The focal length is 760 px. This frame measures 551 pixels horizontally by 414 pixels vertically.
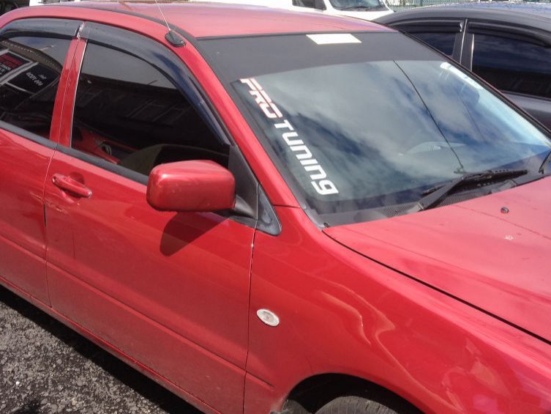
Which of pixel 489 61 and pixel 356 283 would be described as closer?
pixel 356 283

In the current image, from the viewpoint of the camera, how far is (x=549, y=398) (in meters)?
1.78

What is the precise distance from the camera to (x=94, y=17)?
3230 millimetres

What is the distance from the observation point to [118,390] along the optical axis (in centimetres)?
348

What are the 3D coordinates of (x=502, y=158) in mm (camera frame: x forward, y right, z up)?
(2960, 878, 187)

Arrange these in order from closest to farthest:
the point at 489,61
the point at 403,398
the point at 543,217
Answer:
the point at 403,398 < the point at 543,217 < the point at 489,61

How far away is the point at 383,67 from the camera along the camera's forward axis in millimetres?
3114

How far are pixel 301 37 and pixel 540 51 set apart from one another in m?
2.45

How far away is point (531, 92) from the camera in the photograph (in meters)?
4.96

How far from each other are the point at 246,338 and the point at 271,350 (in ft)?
0.39

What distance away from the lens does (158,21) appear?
9.87 feet

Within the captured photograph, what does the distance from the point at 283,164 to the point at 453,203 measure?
59 cm

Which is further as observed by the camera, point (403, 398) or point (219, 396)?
point (219, 396)

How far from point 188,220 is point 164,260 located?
19 centimetres

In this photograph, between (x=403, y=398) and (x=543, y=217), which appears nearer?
(x=403, y=398)

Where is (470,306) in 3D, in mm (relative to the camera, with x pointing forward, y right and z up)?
(1979, 507, -258)

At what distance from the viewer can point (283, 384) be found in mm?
2361

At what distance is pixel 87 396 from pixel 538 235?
6.99 feet

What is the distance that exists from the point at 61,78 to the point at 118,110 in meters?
0.45

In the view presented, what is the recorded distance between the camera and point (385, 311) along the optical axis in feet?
6.79

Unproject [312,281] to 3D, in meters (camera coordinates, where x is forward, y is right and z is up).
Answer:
(2.24, 0.11, -0.22)

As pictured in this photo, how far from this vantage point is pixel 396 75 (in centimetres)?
311

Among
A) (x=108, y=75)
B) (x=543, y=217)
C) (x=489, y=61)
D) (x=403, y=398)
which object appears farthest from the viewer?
(x=489, y=61)
